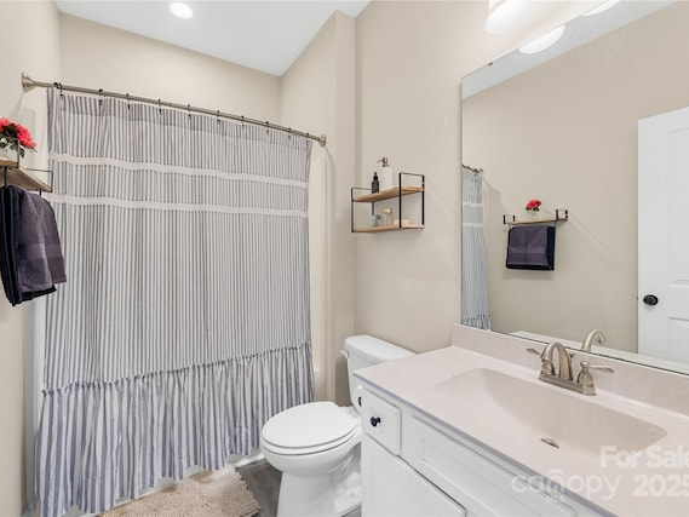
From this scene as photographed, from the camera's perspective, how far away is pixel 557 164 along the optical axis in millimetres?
1139

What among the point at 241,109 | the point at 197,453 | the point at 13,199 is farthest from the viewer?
the point at 241,109

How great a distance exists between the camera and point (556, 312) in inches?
45.9

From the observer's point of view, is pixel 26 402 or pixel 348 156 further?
pixel 348 156

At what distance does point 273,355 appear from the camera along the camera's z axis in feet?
6.50

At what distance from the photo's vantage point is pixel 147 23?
81.8 inches

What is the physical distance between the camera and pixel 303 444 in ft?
4.52

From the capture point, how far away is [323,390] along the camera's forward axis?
220 cm

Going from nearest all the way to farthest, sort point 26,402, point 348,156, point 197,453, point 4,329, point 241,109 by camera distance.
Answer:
point 4,329 < point 26,402 < point 197,453 < point 348,156 < point 241,109

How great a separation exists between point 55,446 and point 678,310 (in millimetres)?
2402

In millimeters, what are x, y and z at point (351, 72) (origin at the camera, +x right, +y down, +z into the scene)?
(46, -1226, 2109)

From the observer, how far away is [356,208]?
6.92 ft

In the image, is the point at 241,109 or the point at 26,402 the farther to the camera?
the point at 241,109

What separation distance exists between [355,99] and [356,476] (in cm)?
227

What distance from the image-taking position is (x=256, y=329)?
191cm

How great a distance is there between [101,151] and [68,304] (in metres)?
0.74

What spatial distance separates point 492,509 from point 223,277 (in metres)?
1.55

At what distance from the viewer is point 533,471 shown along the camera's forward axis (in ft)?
2.13

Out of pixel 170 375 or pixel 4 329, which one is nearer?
pixel 4 329

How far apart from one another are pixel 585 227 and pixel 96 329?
2069 millimetres

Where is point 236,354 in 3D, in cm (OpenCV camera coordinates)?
(-63, 56, 185)

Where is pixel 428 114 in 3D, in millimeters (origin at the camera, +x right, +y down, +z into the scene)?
(417, -722, 1616)

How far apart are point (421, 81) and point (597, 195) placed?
1012mm
